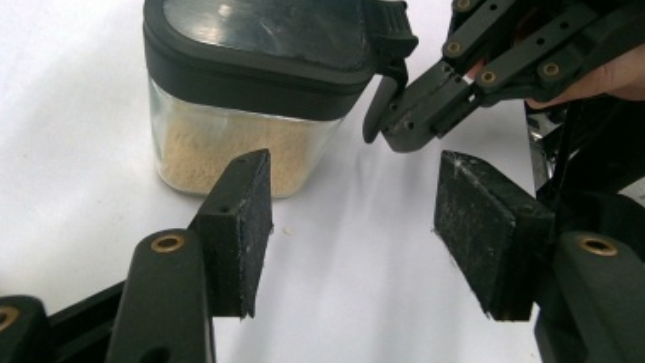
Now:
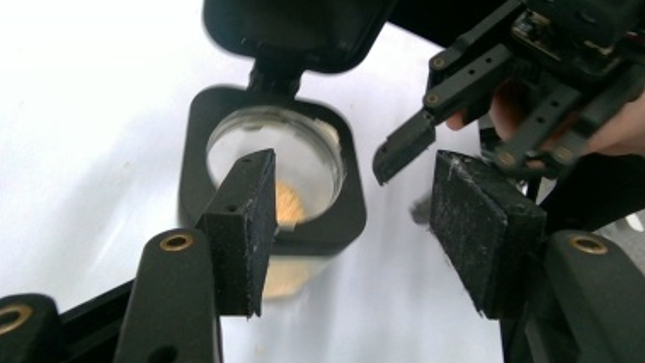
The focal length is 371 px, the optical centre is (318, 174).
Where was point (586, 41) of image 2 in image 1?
out of view
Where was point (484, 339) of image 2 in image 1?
hidden
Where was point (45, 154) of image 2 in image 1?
[70, 33]
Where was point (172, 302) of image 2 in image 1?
on the gripper
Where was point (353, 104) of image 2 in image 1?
hidden
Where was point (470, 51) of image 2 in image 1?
moved
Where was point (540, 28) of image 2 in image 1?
out of view
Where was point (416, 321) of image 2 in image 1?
hidden
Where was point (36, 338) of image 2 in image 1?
on the gripper
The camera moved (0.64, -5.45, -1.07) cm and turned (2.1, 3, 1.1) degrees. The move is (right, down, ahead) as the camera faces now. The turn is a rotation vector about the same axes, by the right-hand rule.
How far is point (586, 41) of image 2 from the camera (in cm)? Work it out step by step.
Same point in image 1: out of view, so can't triangulate
Depth by eye ≈ 16.9 cm
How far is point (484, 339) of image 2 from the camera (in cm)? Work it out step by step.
Same point in image 1: hidden, so can't triangulate
Depth by eye ≈ 23.6 cm
